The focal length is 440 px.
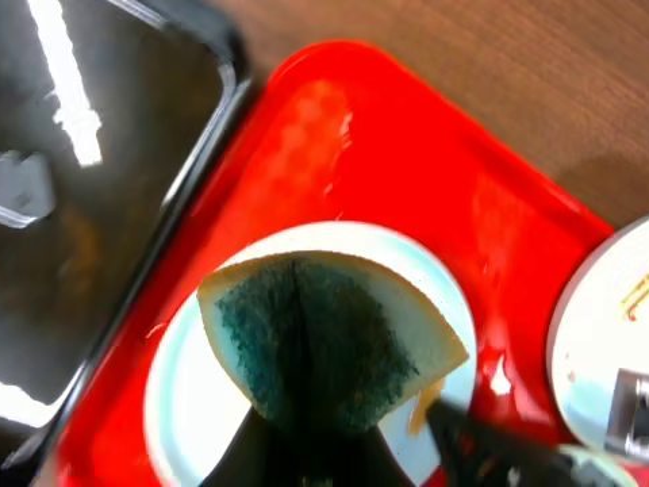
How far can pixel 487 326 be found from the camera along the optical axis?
0.289 meters

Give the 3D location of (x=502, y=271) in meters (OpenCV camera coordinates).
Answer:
(0.114, 0.018, 0.286)

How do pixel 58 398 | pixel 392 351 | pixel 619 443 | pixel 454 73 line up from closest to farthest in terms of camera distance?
1. pixel 392 351
2. pixel 619 443
3. pixel 58 398
4. pixel 454 73

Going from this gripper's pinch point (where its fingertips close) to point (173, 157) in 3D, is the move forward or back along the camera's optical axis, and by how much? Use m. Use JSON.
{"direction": "forward", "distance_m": 0.140}

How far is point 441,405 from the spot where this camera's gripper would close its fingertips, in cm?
20.6

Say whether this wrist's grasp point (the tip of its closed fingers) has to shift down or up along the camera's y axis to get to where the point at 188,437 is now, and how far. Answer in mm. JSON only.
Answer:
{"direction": "down", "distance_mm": 78}

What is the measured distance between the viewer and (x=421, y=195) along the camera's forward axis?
26.8 centimetres

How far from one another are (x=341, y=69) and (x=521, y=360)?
0.221 meters

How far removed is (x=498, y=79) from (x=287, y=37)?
0.132m

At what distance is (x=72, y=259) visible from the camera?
0.756 ft

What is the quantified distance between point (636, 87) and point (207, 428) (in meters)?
0.349

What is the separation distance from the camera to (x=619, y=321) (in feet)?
0.970

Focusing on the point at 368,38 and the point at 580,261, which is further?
the point at 580,261

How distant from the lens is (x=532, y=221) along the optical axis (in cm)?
28.6

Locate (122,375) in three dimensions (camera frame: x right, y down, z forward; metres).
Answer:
(-0.114, 0.075, 0.244)

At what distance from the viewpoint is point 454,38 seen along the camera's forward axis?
26.4 cm

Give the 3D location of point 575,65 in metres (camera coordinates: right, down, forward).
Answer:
(0.160, -0.114, 0.283)

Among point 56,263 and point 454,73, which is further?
point 454,73

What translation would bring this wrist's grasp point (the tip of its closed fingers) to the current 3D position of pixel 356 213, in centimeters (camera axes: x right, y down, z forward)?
(2.2, -5.2, 16.6)

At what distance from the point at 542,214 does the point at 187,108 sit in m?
0.227

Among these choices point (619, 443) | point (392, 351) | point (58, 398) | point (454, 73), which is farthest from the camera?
point (454, 73)

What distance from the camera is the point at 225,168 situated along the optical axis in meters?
0.240

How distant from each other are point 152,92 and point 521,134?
22.2 centimetres

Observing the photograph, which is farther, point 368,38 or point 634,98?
point 634,98

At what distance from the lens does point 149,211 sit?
0.236m

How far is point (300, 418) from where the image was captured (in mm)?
65

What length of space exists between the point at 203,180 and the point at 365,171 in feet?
0.306
